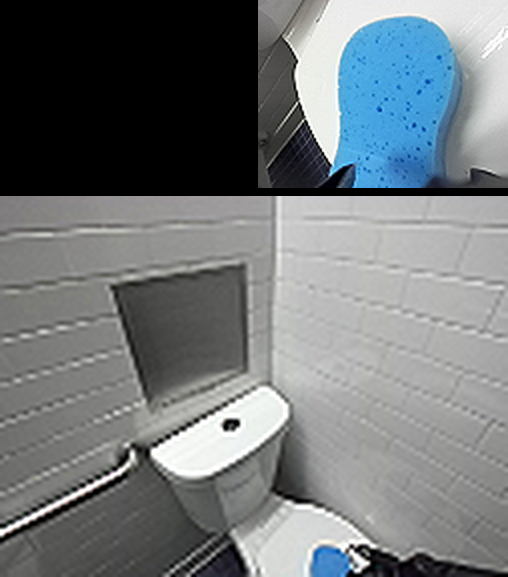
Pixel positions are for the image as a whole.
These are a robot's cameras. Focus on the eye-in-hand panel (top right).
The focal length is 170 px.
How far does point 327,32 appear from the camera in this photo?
0.31 meters

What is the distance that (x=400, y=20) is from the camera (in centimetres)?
15.2

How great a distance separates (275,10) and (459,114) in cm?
37.3

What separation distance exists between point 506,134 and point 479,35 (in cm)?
10.1

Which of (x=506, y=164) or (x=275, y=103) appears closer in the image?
(x=506, y=164)

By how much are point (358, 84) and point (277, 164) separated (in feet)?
3.98

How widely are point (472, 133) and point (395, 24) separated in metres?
0.13

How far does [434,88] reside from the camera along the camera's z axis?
0.13m

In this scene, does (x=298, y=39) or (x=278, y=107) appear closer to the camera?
(x=298, y=39)

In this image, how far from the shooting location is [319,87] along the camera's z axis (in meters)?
0.31

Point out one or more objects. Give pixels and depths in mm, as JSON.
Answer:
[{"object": "glossy white lid", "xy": [506, 100], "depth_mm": 162}, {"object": "sponge", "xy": [400, 100], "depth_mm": 145}]

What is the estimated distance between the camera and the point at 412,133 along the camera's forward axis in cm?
13.8

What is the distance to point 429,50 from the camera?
5.43 inches

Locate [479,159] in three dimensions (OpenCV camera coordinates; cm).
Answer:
(9.2, 6.3, 16.8)

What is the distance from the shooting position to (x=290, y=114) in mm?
913

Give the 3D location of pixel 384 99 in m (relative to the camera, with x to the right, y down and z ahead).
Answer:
(0.002, 0.004, 0.152)

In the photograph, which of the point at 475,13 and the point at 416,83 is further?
the point at 475,13

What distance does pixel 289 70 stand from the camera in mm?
723
